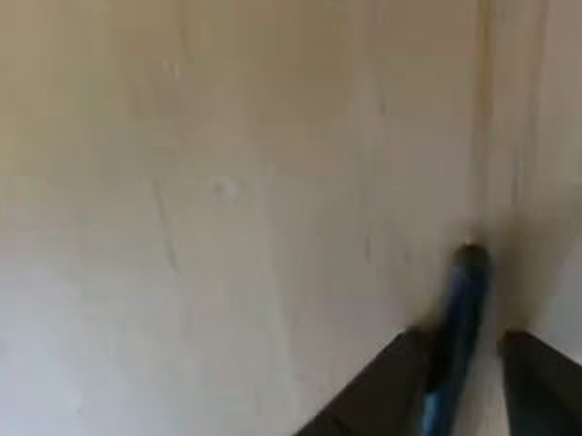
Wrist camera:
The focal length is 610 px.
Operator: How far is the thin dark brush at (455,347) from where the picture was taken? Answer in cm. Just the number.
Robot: 9.7
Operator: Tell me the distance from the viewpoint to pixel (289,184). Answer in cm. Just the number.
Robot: 9.1
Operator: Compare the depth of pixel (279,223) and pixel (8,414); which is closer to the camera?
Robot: pixel (279,223)
